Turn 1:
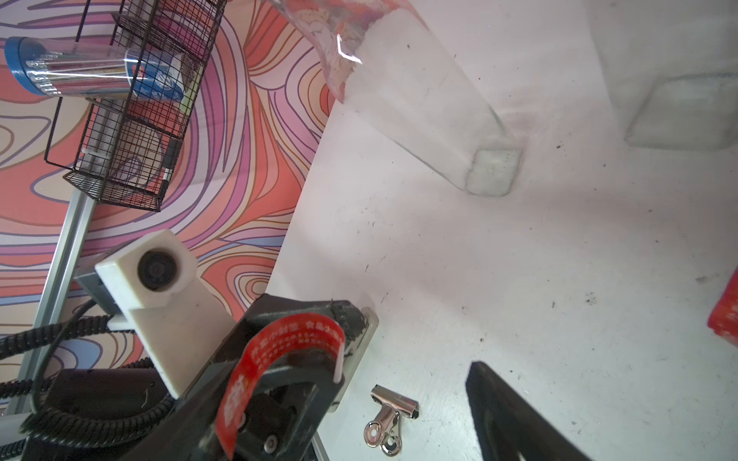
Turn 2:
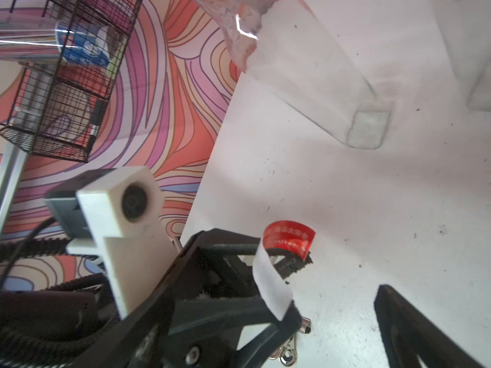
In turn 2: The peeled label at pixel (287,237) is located 55 millimetres from the end effector's fingertips.
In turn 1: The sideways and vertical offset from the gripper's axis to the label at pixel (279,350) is 32 millimetres left and 1 millimetre up.
